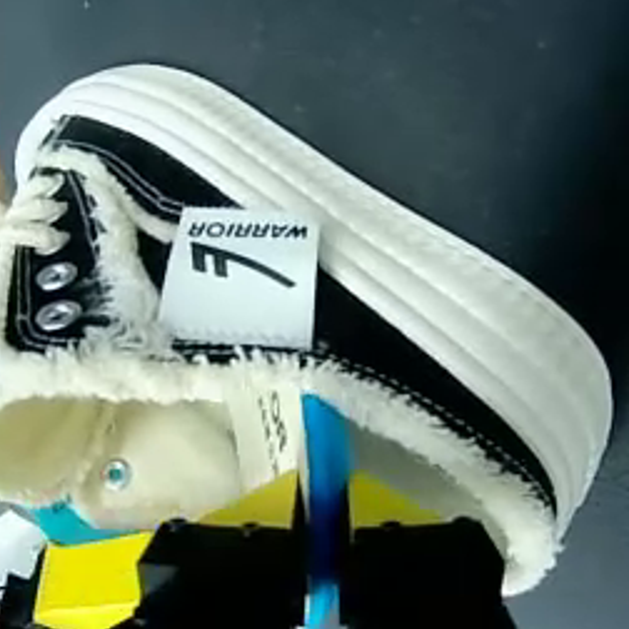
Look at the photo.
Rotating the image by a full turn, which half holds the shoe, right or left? right
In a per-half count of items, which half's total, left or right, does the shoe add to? right
